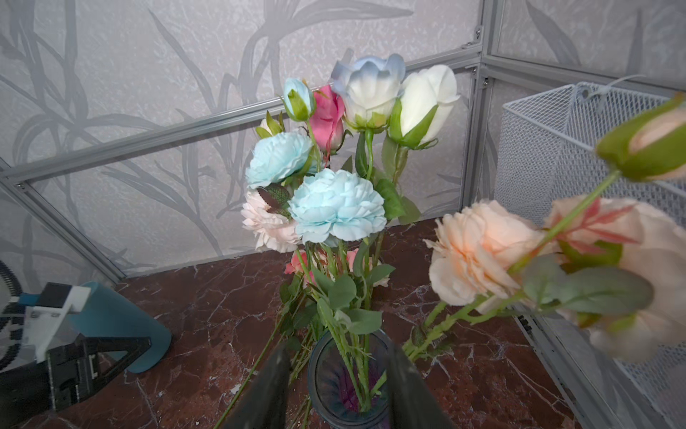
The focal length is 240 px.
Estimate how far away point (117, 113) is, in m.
0.578
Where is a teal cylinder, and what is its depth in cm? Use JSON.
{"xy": [110, 316], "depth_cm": 48.1}
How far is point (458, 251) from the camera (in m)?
0.149
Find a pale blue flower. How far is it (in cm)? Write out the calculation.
Pixel: (337, 204)
Edges: (289, 207), (383, 202)
Size in the image = sqrt((383 - 289)^2 + (207 - 202)^2) = 94 px
Actual size: about 7.4 cm
Distance from the camera = focal length * actual size / size in the image = 240 * 7.4 / 94 = 18.9 cm
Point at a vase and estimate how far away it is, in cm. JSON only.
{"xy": [329, 383], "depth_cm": 27.8}
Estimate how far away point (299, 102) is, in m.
0.195
